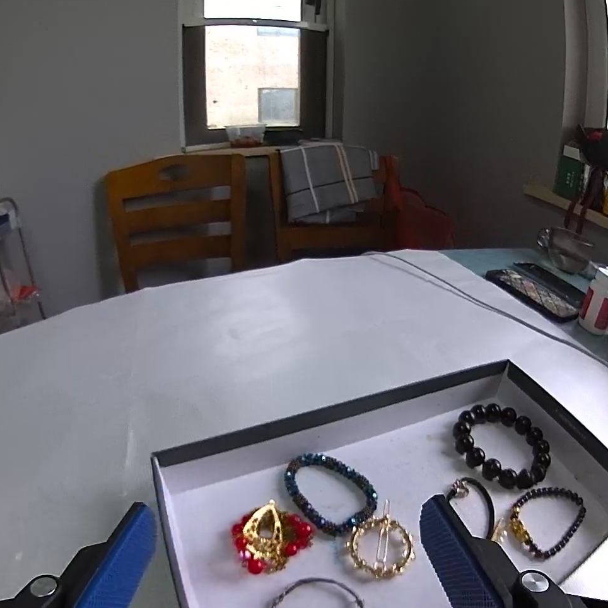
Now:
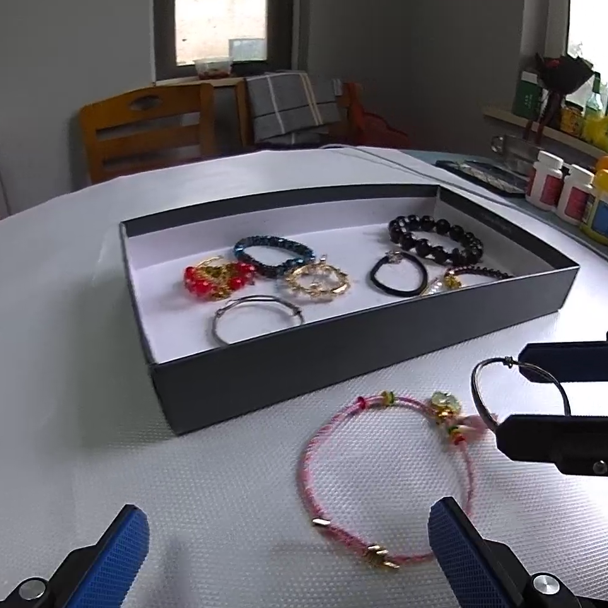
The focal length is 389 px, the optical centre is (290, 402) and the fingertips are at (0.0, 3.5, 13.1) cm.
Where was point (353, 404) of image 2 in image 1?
out of view
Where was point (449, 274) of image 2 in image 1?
[516, 514]
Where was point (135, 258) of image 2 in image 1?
[172, 486]
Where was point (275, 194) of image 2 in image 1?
[330, 409]
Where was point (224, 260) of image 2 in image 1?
[277, 509]
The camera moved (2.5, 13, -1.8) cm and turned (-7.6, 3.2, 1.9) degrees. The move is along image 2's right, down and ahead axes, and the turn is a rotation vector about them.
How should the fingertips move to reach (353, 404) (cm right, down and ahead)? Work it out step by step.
Match in image 1: out of view, so can't triangulate
Estimated depth ≈ 17.0 cm
Right of the camera = (x - centre x) · depth / focal length = (353 - 290) · 17.0 / 389 = 2.8 cm
Down from the camera = (y - centre y) · depth / focal length = (404 - 402) · 17.0 / 389 = 0.1 cm
From the fingertips = (right, down, depth) - fingertips = (2.8, 0.1, 17.0) - (0.0, 3.5, 13.1) = (2.8, -3.4, 3.9) cm
Would closing now pinch that exact spot? no
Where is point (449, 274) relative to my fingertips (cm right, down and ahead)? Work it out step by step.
Match in image 1: (516, 514)
Lens distortion: too large to triangulate
Estimated depth ≈ 24.9 cm
Right of the camera ≈ 11.3 cm
Down from the camera ≈ -9.1 cm
From the fingertips = (right, down, depth) - fingertips = (11.3, -9.1, 24.9) - (0.0, 3.5, 13.1) = (11.3, -12.6, 11.8) cm
Would closing now pinch that exact spot? no
